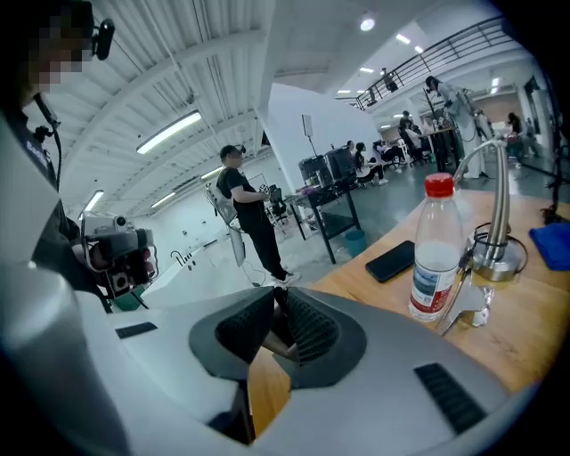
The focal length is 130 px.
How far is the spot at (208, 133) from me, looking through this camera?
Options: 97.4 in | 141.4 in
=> 97.4 in
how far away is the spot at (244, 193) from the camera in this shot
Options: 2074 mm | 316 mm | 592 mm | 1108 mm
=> 1108 mm
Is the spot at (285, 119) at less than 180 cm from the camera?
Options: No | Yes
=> No
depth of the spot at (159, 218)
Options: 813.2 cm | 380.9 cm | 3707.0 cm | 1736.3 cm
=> 380.9 cm
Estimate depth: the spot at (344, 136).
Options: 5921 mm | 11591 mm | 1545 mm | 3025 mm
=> 3025 mm
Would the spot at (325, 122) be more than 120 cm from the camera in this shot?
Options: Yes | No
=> Yes
